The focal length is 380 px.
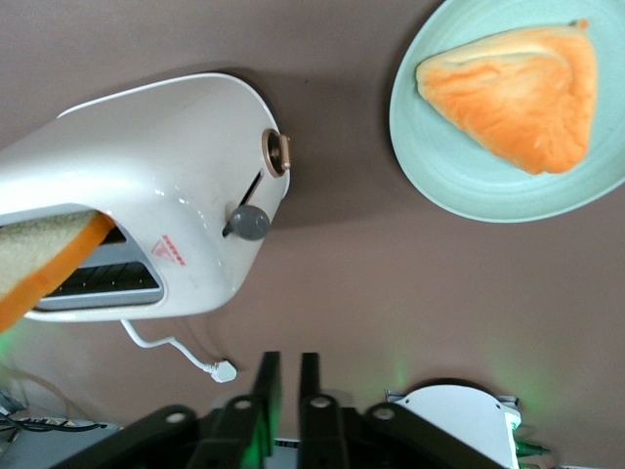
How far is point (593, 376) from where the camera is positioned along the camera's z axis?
0.477m

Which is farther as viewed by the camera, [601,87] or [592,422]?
[592,422]

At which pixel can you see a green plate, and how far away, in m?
(419,146), 0.319 m

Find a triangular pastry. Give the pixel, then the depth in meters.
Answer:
[522,84], 0.242 meters

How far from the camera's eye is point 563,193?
31.6 centimetres

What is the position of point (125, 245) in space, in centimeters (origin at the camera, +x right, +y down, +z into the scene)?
(-12.1, 0.7, 23.7)

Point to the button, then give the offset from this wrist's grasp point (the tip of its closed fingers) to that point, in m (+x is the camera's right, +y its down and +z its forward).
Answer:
(248, 221), offset (-0.030, -0.062, 0.067)

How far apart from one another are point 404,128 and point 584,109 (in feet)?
0.409

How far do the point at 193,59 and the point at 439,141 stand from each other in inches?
8.58

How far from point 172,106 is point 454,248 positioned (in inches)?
11.58

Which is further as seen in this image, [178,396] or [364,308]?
[178,396]

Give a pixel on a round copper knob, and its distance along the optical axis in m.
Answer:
[276,153], 0.305 m

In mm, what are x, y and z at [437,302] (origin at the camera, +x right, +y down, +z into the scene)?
(142, 79, 441)

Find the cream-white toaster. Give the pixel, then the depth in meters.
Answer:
(165, 186), 0.205 meters

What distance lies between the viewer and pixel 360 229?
39.4 cm

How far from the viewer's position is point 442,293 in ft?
1.417

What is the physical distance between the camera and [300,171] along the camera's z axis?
363 mm

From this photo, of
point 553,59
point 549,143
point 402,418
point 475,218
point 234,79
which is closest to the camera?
point 402,418

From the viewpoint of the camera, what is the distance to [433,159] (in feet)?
1.069

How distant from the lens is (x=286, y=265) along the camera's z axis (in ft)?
1.462

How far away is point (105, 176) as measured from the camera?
20.3cm

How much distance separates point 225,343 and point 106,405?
1.437 feet
